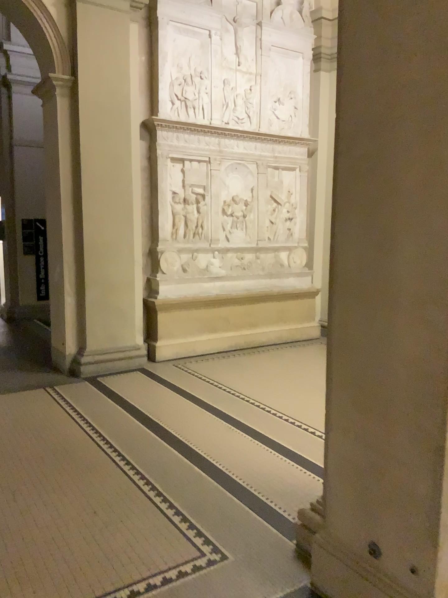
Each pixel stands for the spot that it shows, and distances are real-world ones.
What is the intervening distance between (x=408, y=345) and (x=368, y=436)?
0.43 m

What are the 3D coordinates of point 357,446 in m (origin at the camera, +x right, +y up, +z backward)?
(0.54, -0.62, -2.02)

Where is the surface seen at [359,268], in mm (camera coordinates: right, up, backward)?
(537, 94, -1964)

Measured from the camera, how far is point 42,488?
3.03 m

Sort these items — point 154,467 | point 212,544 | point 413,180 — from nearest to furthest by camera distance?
1. point 413,180
2. point 212,544
3. point 154,467

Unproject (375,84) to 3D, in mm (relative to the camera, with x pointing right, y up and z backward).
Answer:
(563, 767, -1837)

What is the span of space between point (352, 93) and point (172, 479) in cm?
245

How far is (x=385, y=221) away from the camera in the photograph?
184cm

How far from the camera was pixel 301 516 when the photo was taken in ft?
8.11

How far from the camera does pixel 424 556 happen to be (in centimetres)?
179

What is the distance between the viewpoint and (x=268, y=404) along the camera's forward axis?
456cm

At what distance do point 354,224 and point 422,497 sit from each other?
1.04 m

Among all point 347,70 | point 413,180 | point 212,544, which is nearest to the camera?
point 413,180

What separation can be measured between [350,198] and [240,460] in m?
2.13

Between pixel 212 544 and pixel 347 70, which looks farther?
pixel 212 544

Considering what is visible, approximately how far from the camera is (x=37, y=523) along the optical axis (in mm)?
2668

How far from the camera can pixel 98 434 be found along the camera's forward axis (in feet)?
12.5

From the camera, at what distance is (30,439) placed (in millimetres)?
3736

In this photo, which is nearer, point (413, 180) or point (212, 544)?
point (413, 180)

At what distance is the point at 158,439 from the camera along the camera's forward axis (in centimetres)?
376

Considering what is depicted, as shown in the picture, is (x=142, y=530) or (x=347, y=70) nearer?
(x=347, y=70)

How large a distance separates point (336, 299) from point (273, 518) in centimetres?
139

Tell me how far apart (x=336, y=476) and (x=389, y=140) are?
1.38 m
